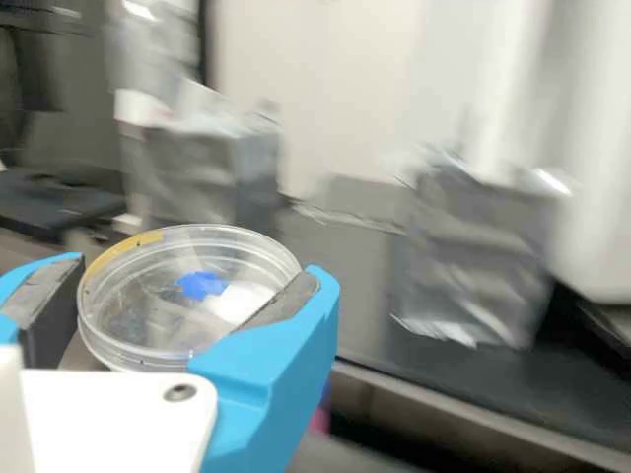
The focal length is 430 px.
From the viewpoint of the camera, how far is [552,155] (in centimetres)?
31.5

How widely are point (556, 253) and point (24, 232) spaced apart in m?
0.43

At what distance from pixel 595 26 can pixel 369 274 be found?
245 millimetres

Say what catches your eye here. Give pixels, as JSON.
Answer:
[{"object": "dish", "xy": [202, 241]}]

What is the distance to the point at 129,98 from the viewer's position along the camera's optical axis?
0.33 metres

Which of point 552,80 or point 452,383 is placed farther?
point 552,80

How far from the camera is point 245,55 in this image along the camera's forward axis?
3.582 ft

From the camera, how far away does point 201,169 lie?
345 millimetres

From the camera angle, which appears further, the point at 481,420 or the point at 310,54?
the point at 310,54

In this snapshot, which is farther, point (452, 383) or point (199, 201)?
point (199, 201)

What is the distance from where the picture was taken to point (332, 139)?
1.04m

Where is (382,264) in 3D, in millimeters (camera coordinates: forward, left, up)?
(423, -62, -28)

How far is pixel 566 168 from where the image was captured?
0.30 m

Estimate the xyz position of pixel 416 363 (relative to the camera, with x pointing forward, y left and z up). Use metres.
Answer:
(0.275, -0.062, -0.081)

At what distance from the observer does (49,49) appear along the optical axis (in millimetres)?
418

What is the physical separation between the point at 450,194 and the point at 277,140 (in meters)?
0.20

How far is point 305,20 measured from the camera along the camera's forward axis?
3.270 feet

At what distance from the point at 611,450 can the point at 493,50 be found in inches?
9.26
